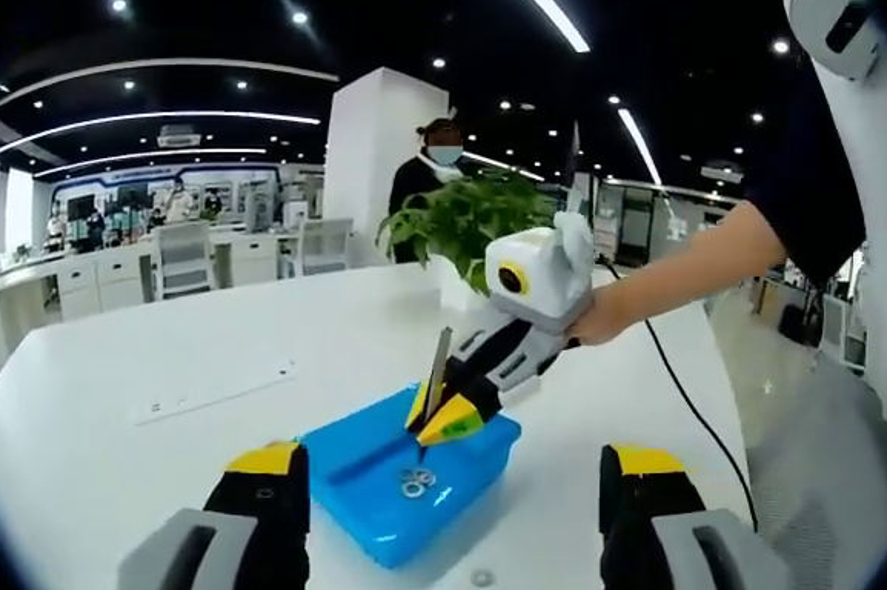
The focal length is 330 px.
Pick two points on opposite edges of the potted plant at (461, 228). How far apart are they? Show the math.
Actual size ≈ 29.2 cm
Endpoints: (430, 263), (512, 172)
Size in pixels = √((512 − 430)² + (263 − 172)²) = 122 px
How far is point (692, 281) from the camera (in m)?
0.225
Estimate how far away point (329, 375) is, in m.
0.427
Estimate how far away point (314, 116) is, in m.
4.162
